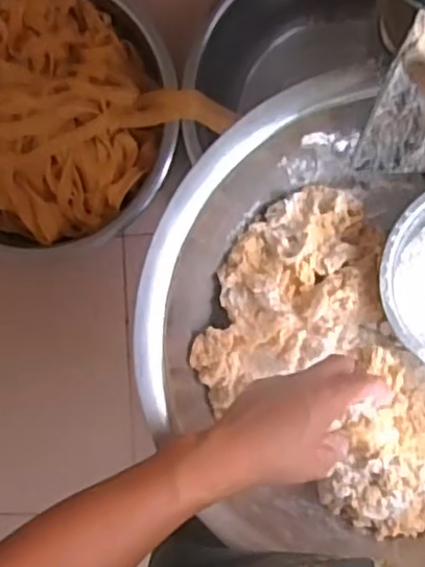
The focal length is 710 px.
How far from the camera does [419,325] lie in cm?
68.8

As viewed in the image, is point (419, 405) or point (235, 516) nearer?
point (235, 516)

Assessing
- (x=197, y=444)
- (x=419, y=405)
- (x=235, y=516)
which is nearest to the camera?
(x=197, y=444)

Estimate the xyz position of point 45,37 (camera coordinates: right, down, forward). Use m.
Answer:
(-0.306, -0.444, 1.324)

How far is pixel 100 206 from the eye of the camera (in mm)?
1378

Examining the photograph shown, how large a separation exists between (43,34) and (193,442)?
104.5 cm

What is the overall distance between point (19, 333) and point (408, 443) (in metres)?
0.979

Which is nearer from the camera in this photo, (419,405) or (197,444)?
(197,444)

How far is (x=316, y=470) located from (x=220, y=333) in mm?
206

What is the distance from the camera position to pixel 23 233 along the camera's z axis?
1.391 metres

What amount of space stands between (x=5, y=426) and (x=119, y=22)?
840 mm

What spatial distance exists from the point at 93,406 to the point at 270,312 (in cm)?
80.8

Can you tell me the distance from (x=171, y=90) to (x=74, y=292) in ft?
1.405

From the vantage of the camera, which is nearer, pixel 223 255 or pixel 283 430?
pixel 283 430

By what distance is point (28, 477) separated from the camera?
4.736 feet

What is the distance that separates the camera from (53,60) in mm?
1335

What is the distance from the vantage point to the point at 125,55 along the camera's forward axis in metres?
1.387

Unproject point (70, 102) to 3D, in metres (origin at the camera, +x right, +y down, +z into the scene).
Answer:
(-0.256, -0.319, 1.291)

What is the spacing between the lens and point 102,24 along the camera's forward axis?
1.383 meters

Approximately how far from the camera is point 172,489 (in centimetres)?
46.3

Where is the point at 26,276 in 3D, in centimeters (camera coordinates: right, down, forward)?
(-37.5, -1.0, 141.6)

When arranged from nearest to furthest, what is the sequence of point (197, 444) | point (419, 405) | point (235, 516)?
point (197, 444) < point (235, 516) < point (419, 405)

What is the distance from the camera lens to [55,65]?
1.337 metres
